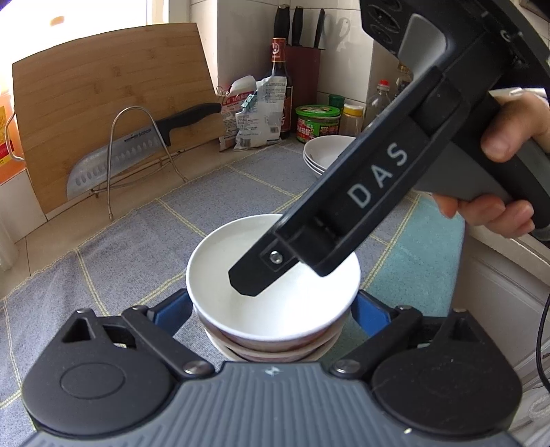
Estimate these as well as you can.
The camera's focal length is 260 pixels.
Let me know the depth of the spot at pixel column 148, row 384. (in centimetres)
4.8 centimetres
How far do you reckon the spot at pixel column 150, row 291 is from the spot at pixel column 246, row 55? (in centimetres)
55.8 centimetres
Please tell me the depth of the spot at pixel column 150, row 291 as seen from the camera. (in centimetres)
24.7 centimetres
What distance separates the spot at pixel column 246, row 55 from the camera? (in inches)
20.1 inches
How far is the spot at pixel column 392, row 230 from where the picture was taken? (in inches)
13.3 inches
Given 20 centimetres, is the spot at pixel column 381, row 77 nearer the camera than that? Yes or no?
No
